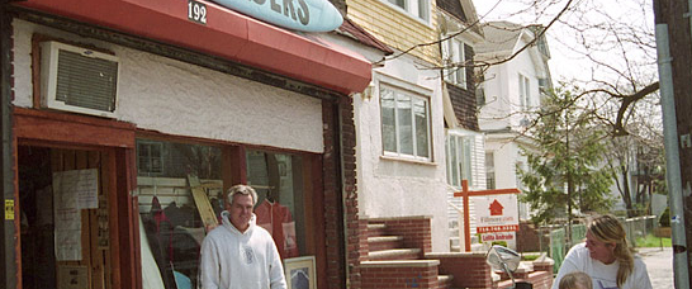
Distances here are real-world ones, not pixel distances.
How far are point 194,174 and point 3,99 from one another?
249 centimetres

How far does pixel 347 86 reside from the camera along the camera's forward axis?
857cm

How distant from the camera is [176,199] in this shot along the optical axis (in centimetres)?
711

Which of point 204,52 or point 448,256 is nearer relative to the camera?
point 204,52

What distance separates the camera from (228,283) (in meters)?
6.01

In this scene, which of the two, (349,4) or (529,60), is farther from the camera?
(529,60)

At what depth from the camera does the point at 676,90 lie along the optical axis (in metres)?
5.98

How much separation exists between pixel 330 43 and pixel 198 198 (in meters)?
2.10

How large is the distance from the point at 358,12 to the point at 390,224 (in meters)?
3.91

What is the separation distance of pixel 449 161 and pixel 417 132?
761 centimetres

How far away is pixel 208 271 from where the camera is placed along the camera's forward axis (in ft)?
19.5

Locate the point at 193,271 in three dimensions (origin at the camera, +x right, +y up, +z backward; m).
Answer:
(-1.30, -1.08, -7.21)

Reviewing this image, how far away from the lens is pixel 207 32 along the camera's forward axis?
6.40 metres

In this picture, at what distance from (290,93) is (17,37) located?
3.29 meters

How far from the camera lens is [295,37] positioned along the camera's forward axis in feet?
24.7

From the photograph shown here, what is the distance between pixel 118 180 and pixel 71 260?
2.78ft

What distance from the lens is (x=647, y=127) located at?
80.7 feet

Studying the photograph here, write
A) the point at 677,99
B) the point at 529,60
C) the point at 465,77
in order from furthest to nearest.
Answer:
the point at 529,60 > the point at 465,77 > the point at 677,99

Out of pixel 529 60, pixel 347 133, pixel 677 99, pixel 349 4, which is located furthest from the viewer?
pixel 529 60

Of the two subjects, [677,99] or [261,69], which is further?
[261,69]

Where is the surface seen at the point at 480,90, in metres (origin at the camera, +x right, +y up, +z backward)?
(4.86, 1.94, -31.07)

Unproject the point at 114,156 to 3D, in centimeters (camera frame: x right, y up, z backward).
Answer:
(-169, -9, -617)

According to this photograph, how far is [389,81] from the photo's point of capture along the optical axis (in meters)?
15.2
